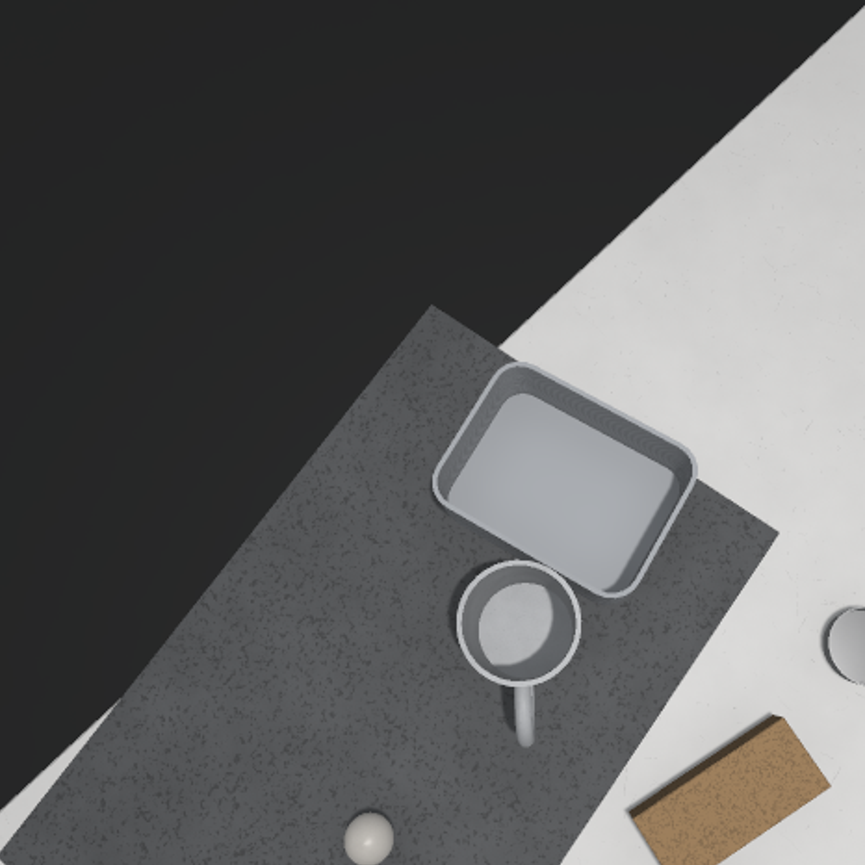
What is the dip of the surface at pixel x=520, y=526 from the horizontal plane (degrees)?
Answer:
0
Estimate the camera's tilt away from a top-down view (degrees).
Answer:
20
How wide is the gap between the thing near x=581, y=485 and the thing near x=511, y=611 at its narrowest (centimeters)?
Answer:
0.5
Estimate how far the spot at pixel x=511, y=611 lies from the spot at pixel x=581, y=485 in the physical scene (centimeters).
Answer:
10.4
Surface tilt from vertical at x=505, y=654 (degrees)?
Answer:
90
